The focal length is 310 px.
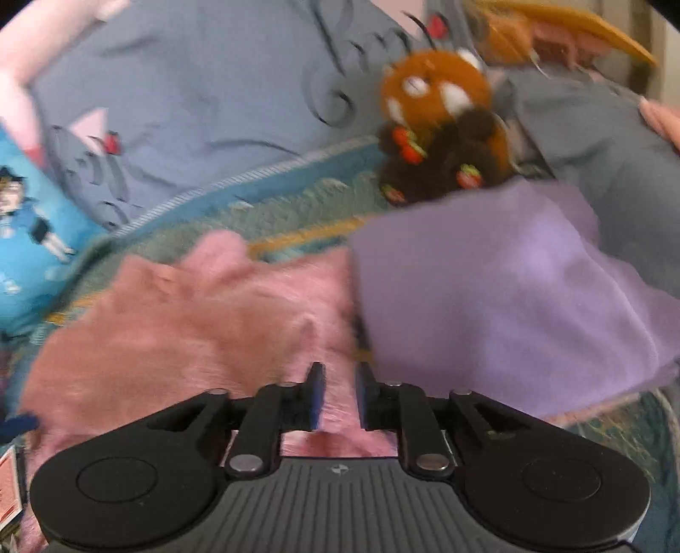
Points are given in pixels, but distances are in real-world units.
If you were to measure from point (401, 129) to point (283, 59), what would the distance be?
231 millimetres

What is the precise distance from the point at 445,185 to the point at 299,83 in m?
0.288

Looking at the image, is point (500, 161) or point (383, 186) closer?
point (500, 161)

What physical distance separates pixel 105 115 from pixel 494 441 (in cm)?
69.5

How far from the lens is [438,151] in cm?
35.0

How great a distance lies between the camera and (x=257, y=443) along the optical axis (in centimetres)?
6.3

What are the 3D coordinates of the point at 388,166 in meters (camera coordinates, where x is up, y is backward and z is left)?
(0.174, -0.397, -0.065)

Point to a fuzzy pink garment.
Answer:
(191, 323)

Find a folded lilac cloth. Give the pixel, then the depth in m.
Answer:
(502, 289), 0.182 m

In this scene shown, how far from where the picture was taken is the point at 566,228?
0.645 feet

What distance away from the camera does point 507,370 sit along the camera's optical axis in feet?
0.538

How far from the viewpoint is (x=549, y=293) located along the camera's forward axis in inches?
6.67

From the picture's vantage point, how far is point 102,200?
0.499 m

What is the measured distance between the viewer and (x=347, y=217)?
1.332 ft

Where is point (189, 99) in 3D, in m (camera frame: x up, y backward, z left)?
(0.331, -0.411, 0.251)

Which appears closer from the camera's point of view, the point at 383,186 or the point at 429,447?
the point at 429,447

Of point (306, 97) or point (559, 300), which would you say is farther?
point (306, 97)

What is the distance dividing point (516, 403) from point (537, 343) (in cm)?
3.8

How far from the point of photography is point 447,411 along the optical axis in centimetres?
8.4
